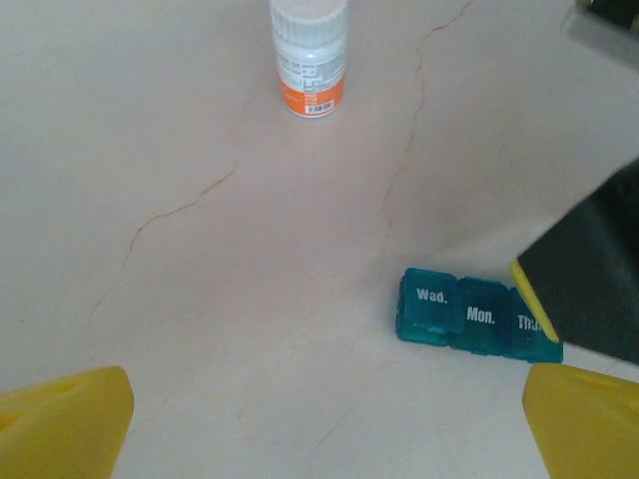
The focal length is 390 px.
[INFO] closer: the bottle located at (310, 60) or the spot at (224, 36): the bottle located at (310, 60)
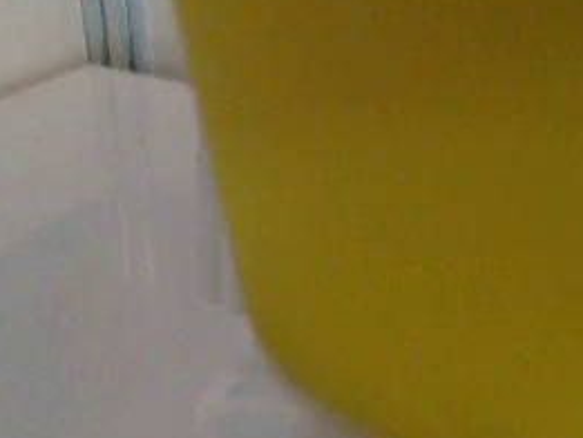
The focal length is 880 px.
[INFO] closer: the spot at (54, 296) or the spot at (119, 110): the spot at (54, 296)
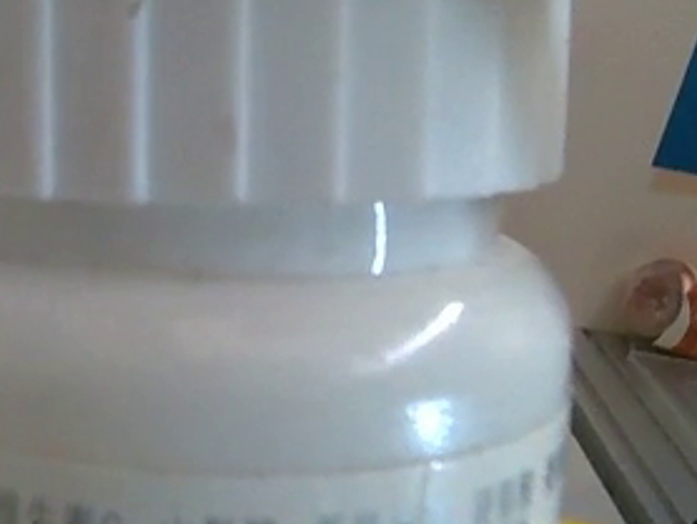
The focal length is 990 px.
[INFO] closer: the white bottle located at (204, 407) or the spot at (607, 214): the white bottle located at (204, 407)
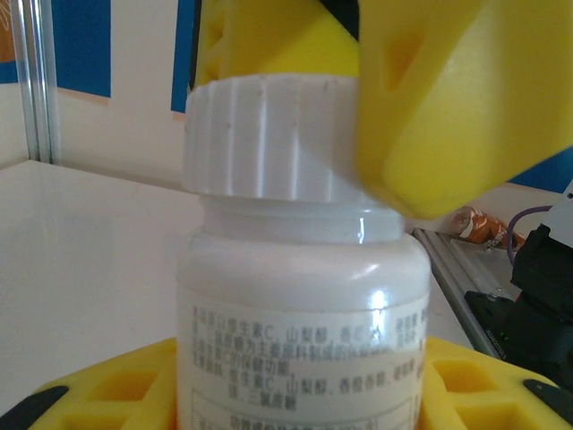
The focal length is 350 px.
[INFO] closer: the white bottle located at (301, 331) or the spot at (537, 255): the white bottle located at (301, 331)
